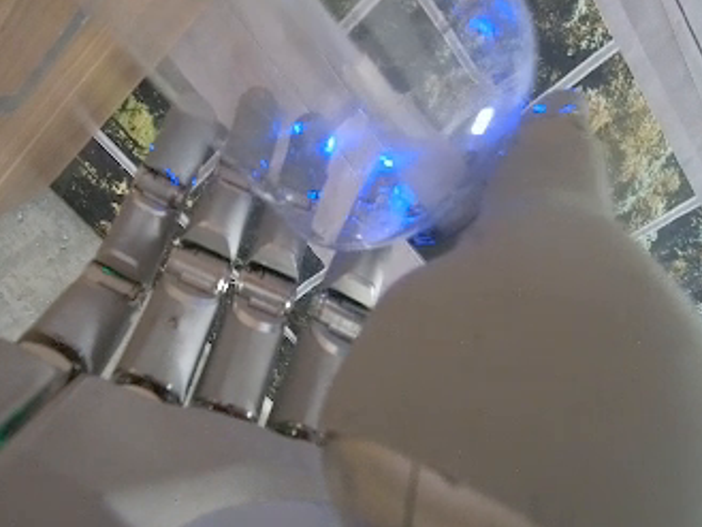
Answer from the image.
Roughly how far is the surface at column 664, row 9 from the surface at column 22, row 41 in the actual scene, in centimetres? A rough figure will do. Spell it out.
Fifty-six centimetres
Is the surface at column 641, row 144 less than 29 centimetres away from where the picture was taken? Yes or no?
No
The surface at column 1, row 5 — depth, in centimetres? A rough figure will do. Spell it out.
Twenty-one centimetres
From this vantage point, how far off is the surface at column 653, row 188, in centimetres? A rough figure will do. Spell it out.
Fifty-nine centimetres
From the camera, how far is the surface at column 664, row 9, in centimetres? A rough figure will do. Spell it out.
Fifty-two centimetres
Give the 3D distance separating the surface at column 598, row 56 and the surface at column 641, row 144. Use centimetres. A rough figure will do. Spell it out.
Ten centimetres
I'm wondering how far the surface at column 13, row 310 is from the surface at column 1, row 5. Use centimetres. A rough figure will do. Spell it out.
Thirty-seven centimetres
